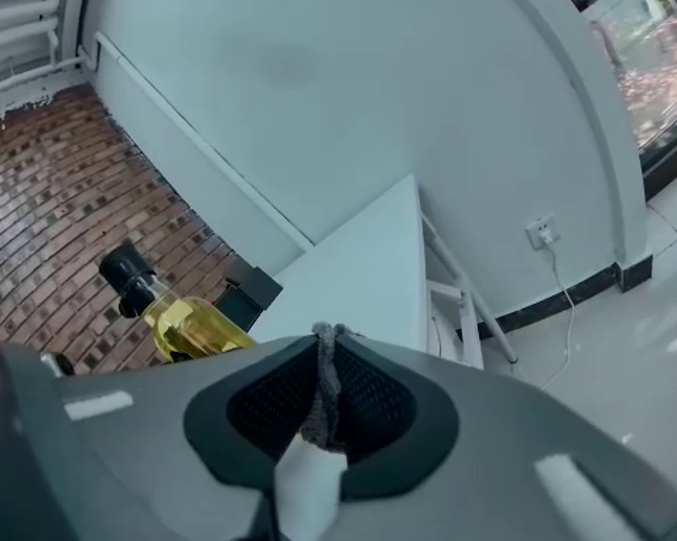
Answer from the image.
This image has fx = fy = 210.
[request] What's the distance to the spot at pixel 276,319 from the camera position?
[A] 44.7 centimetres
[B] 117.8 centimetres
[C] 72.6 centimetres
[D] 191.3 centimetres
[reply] [A]
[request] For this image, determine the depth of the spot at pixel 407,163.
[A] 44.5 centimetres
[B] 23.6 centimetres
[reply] [A]
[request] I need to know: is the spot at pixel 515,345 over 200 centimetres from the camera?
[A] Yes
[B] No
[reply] [B]
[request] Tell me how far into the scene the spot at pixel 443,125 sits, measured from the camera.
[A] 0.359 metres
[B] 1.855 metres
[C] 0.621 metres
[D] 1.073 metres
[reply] [A]
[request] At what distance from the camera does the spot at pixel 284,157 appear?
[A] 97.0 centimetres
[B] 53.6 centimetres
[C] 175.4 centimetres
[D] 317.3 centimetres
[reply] [B]
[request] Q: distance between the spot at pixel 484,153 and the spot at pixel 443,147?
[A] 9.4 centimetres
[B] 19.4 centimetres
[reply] [A]
